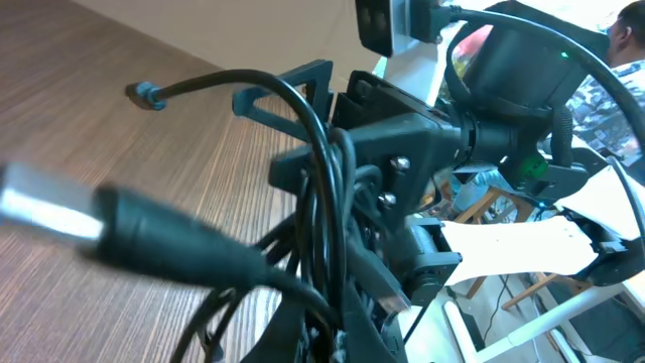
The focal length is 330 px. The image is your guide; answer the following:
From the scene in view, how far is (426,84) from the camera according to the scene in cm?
20.6

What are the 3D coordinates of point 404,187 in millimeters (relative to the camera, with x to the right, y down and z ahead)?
(42, 2, 170)

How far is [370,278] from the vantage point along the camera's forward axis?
15.6 centimetres

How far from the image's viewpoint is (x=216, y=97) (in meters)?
0.677

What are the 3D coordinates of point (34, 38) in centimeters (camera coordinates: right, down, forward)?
(-48.1, -24.0, 53.9)

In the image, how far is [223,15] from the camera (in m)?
0.705

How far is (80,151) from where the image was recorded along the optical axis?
16.80 inches

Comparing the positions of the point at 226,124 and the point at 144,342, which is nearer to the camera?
the point at 144,342

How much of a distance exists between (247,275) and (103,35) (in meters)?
0.768

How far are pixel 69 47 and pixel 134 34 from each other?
159 millimetres

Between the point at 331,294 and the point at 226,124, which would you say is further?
the point at 226,124

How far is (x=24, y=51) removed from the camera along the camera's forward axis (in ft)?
1.666

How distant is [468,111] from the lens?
24.0 cm

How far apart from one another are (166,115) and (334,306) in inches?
22.21

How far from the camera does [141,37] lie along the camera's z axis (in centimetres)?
70.1

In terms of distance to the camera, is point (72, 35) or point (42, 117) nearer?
point (42, 117)

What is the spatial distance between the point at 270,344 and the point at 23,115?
54.4cm
